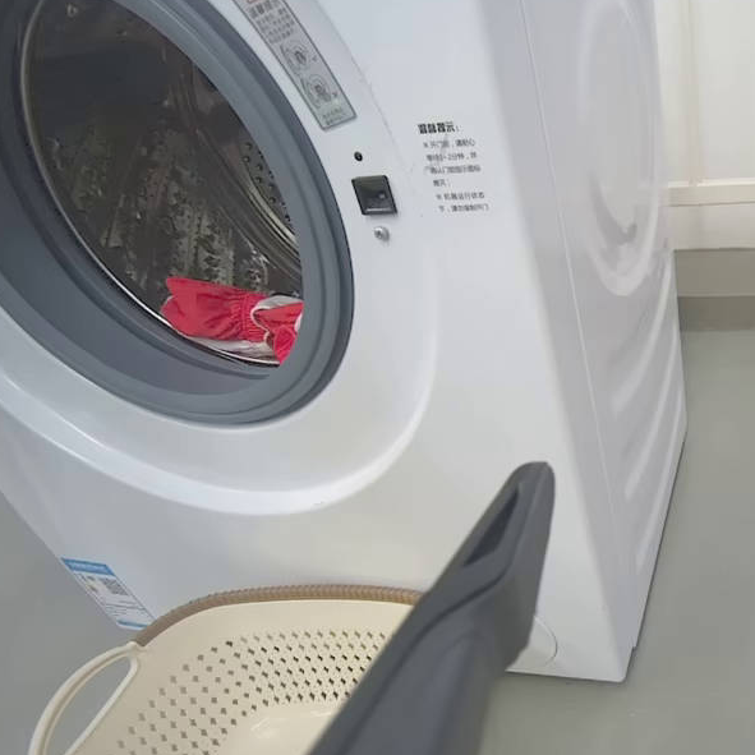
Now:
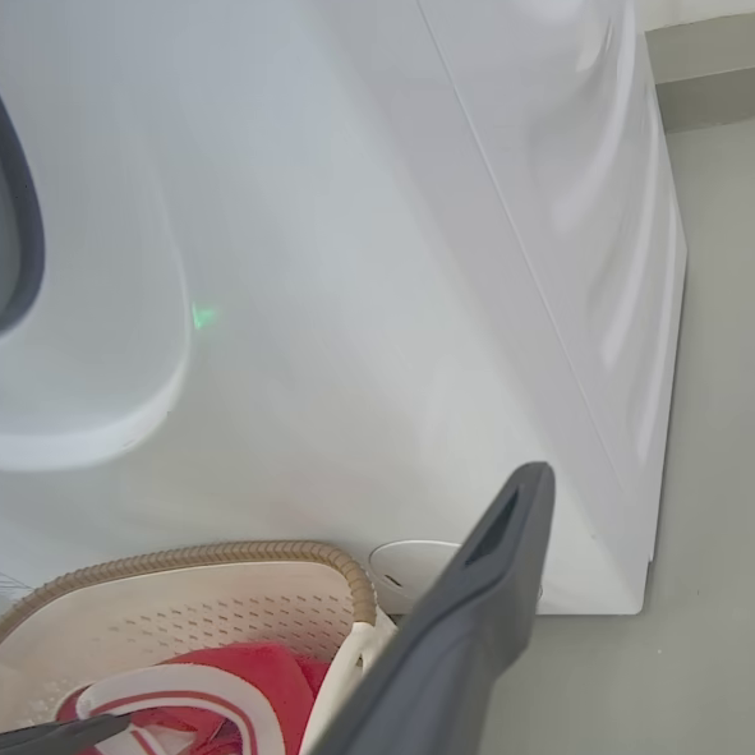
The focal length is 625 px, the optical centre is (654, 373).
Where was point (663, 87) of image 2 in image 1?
[683, 299]
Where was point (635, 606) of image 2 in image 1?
[620, 677]
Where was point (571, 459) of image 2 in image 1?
[603, 549]
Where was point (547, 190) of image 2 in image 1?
[614, 387]
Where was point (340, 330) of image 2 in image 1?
[499, 451]
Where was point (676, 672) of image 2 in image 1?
[645, 730]
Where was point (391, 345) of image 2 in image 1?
[524, 463]
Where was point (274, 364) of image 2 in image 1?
[450, 464]
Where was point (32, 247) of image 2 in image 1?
[328, 379]
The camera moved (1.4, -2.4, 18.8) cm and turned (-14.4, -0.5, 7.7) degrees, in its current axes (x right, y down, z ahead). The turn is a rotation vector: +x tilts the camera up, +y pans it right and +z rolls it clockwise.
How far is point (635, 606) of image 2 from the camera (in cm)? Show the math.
In image 1: (620, 677)
Lens distortion: small
Without the rotation = (620, 677) rotated by (14.4, 0.5, -7.7) degrees = (656, 502)
Disparity in y = 502 - 606 = -104 px
Pixels from centre = 502 - 373 = 129 px
Depth = (focal length · move down - pixels from centre · move ahead) / disparity = (625 · (-2.4) - 129 · 18.8) / (-104) = (-1500 - 2425.2) / (-104) = -3925.2 / (-104) = 37.7 cm
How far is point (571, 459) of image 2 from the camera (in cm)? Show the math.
In image 1: (603, 549)
Lens distortion: small
Without the rotation = (603, 549) rotated by (14.4, 0.5, -7.7) degrees = (623, 392)
Disparity in y = 392 - 459 = -67 px
Pixels from centre = 392 - 373 = 19 px
Depth = (focal length · move down - pixels from centre · move ahead) / disparity = (625 · (-2.4) - 19 · 18.8) / (-67) = (-1500 - 357.2) / (-67) = -1857.2 / (-67) = 27.7 cm
